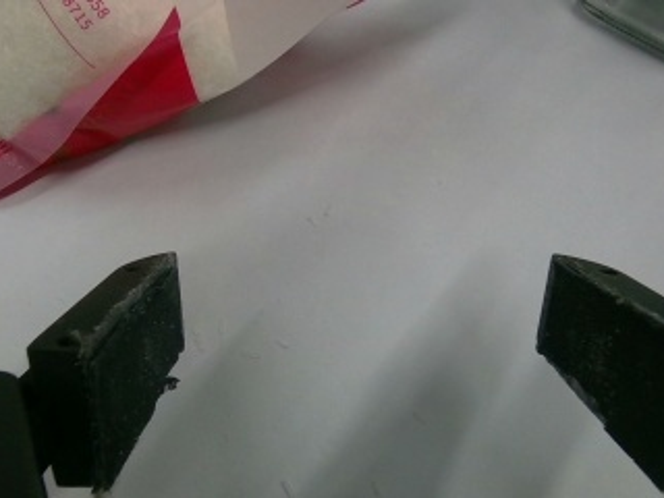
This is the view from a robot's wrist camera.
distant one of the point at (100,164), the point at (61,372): The point at (100,164)
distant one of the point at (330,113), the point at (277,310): The point at (330,113)
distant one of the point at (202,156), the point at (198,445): The point at (202,156)
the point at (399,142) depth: 16.3 cm
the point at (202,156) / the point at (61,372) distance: 10.3 cm
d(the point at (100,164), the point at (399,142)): 10.3 cm
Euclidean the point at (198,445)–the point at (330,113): 11.9 cm
